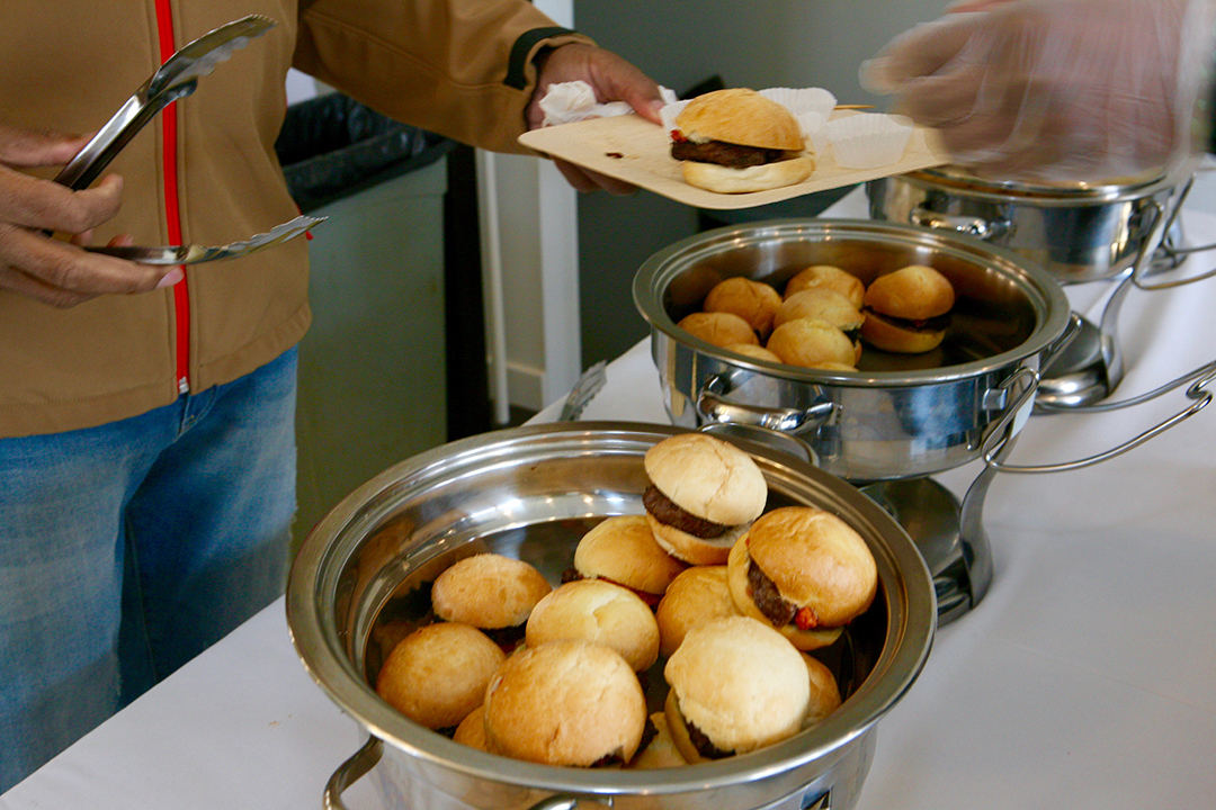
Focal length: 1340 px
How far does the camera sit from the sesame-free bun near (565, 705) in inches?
21.8 inches
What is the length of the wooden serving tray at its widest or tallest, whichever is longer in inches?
11.3 inches
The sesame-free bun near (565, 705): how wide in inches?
2.6 inches
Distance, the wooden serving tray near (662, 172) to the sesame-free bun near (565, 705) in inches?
17.0 inches
